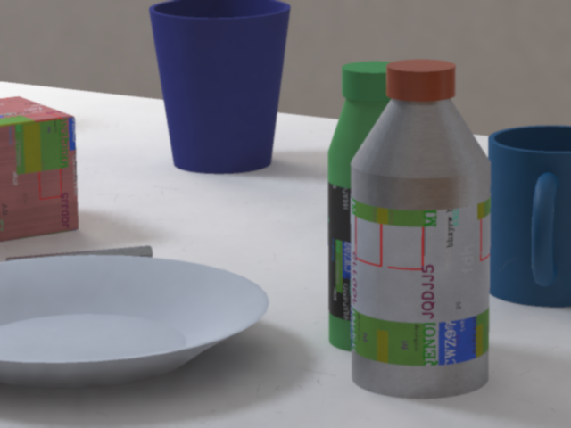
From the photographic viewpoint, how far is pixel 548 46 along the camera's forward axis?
13.850 feet

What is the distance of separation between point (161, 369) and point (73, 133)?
0.288 metres

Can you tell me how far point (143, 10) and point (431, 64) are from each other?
3.029 meters

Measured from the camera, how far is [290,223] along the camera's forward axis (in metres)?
1.334

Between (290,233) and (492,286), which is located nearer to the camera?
(492,286)

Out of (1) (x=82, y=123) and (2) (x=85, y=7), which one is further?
(2) (x=85, y=7)

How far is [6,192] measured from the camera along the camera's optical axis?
1.295 meters

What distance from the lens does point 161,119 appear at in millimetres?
1621

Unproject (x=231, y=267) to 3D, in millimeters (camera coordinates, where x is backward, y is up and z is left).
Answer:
(-1243, -28, 28)

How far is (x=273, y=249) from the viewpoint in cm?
127.8

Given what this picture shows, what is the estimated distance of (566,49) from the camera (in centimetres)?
423.2

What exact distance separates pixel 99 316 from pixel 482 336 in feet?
0.674

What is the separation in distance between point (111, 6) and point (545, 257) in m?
2.943

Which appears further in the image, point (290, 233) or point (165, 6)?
point (165, 6)

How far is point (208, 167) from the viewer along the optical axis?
1.456 m

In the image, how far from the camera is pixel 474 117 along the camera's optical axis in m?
4.218

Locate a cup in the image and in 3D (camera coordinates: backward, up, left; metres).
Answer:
(220, 80), at (-1.434, 0.081, 0.039)

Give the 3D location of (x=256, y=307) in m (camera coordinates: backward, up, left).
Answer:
(-1.091, -0.043, 0.013)
